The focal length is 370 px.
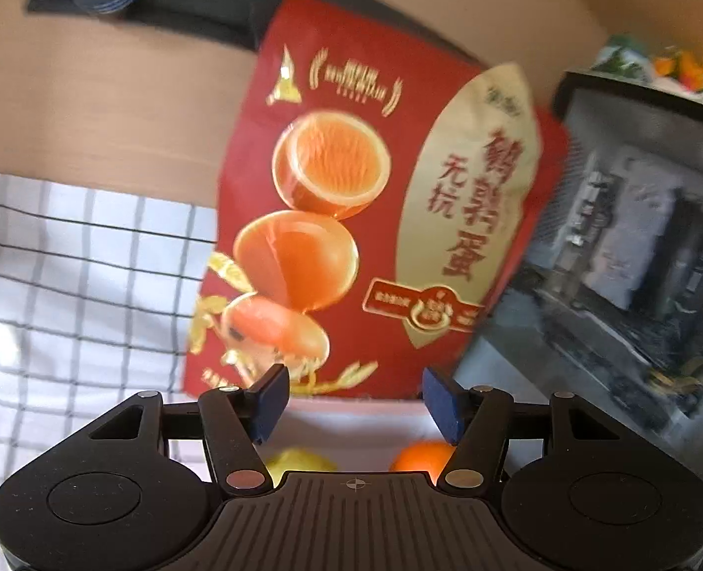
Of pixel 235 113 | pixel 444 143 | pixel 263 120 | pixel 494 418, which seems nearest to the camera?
pixel 494 418

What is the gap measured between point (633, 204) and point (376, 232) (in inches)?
8.96

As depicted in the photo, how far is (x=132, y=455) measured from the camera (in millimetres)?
61

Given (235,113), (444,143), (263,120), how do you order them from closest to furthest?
(263,120) → (444,143) → (235,113)

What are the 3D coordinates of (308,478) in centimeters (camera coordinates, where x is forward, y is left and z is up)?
(6.2, 0.8, -3.6)

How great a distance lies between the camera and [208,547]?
4.3 cm

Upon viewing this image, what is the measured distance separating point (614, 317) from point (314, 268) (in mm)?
274

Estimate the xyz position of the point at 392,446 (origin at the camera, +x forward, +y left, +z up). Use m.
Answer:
(0.337, -0.040, -0.158)

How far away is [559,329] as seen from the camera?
1.169ft

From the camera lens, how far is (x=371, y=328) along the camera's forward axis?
282 mm

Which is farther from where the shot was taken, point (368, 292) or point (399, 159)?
point (368, 292)

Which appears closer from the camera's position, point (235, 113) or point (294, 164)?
point (294, 164)

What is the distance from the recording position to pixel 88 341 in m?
0.25

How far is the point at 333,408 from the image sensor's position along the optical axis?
0.29 meters

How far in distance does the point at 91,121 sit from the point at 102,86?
0.098 feet

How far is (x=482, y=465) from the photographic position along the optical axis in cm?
6.4

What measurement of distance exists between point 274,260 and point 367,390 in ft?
0.44

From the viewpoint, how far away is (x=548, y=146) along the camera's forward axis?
277mm

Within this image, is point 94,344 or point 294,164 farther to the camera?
point 94,344

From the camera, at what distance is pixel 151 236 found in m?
0.29

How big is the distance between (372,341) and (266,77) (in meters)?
0.21

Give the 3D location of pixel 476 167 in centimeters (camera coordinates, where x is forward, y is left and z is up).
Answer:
(25.6, -9.3, 8.8)

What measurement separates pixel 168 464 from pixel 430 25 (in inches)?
14.23
